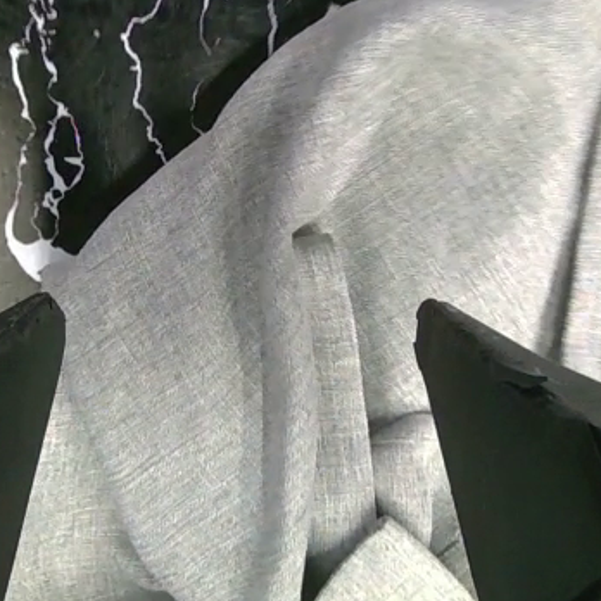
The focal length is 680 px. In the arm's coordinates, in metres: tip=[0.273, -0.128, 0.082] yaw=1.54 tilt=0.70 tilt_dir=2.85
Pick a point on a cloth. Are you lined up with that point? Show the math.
Cloth: at (240, 422)
Going straight down, the gripper lands at: (211, 263)
Gap right in the picture: about 0.009 m
Gap up in the picture: about -0.049 m
Picture right, in the arm's axes = (cos(yaw), sin(yaw)) = (cos(1.54), sin(1.54)) = (0.031, 1.000)
Picture up, in the arm's axes = (-sin(yaw), cos(yaw)) = (-1.000, 0.031)
Move = gap right * picture right + gap up * picture up = 0.009 * (0.031, 1.000) + (-0.049) * (-1.000, 0.031) = (0.049, 0.007) m
Target = tip + move = (0.273, -0.128) + (0.049, 0.007) = (0.322, -0.121) m
Length of the move = sqrt(0.049^2 + 0.007^2) = 0.049 m
Lined up (within 0.02 m)? 0.049 >= 0.02, so no
